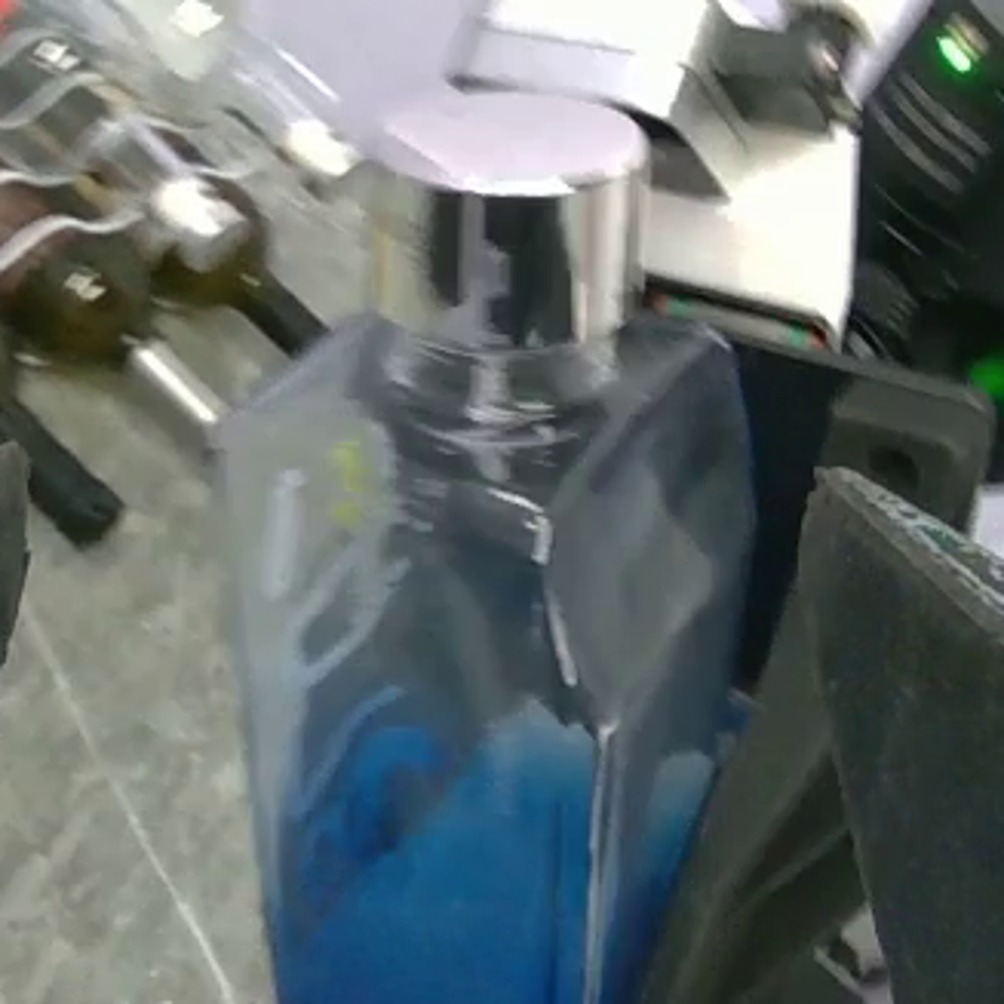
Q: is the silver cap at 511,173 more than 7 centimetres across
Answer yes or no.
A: No
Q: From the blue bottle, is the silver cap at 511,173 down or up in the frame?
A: Up
